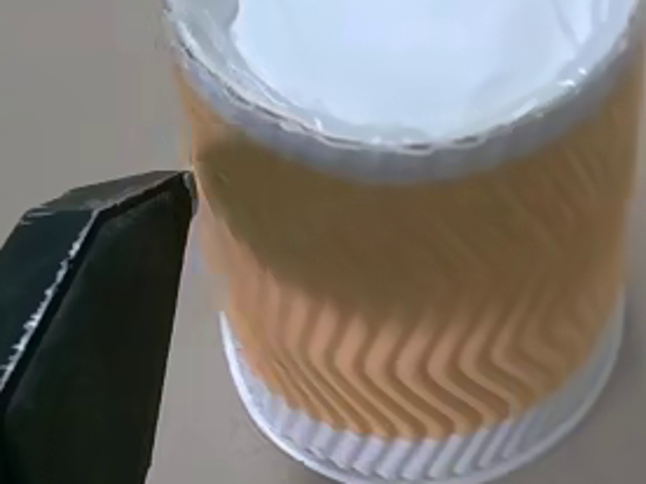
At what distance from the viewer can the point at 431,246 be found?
107 mm

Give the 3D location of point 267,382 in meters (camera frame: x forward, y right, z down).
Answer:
(0.153, -0.009, 0.022)

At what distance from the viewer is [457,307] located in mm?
117

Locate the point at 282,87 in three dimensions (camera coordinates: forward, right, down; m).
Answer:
(0.099, -0.004, -0.017)

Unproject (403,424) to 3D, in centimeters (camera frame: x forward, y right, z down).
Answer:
(14.2, 1.2, 2.7)

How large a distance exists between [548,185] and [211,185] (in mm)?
41

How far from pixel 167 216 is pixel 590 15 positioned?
52 mm

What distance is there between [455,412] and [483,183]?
5.2 centimetres

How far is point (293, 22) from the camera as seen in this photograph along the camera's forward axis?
10.3cm

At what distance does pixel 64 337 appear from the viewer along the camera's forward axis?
0.068 meters

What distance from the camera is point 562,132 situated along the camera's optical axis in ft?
0.329

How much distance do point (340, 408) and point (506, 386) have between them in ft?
0.083

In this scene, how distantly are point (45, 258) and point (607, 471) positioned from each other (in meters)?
0.123

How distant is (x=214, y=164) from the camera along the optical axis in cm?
11.1

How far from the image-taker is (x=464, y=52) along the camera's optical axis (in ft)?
0.330

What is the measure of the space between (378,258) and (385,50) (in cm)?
2.4

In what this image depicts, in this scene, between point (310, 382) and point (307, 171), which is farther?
point (310, 382)

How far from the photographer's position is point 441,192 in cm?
10.0

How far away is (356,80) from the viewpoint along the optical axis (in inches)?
3.91
